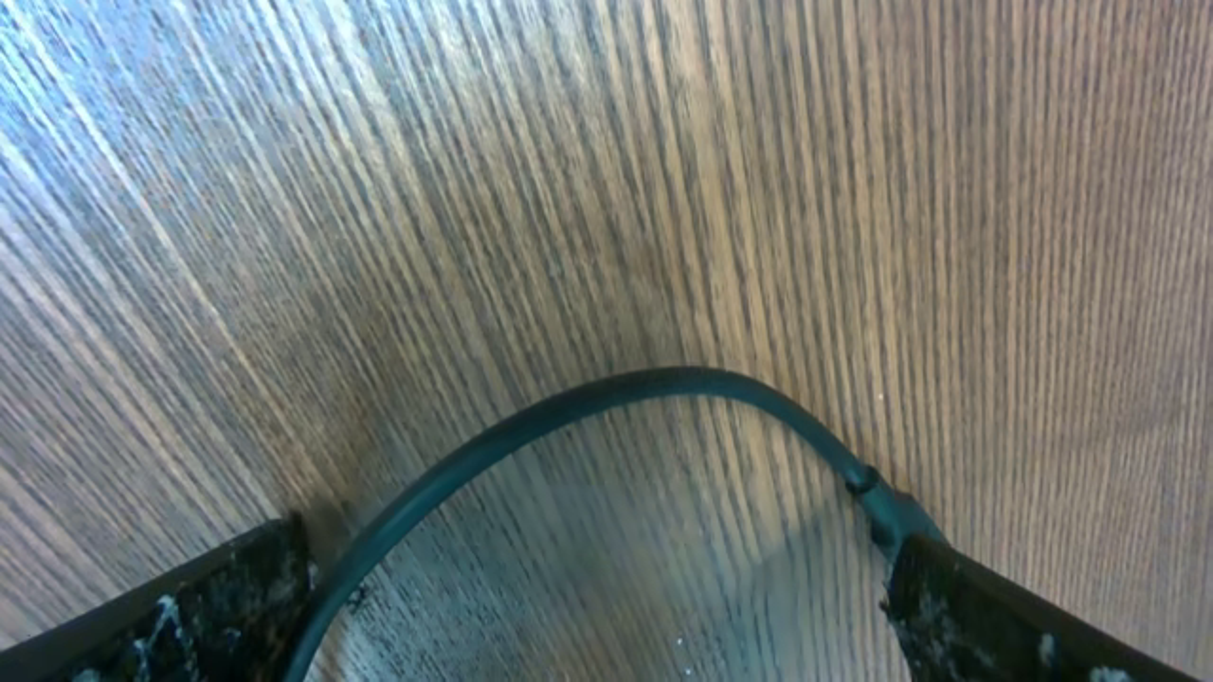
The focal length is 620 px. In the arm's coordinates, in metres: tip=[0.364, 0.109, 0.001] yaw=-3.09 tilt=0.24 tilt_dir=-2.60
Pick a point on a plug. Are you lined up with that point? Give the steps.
Plug: pixel (886, 512)
Going straight down, the gripper lands at: (583, 503)
Offset right in the image ≈ 0.059 m
Offset up in the image ≈ -0.007 m
Image right, in the arm's axes = (cos(yaw), sin(yaw)) = (cos(-3.09), sin(-3.09)) = (-0.999, -0.052)
Image up, in the arm's axes = (-sin(yaw), cos(yaw)) = (0.052, -0.999)
Move = offset right × image right + offset up × image up = 0.059 × (-0.999, -0.052) + (-0.007) × (0.052, -0.999) = (-0.059, 0.004) m
Goal = tip + move = (0.364, 0.109) + (-0.059, 0.004) = (0.305, 0.113) m
Distance to move = √((-0.059)² + 0.004²) = 0.059 m
Lined up (within 0.02 m)? 0.059 ≥ 0.02, so no
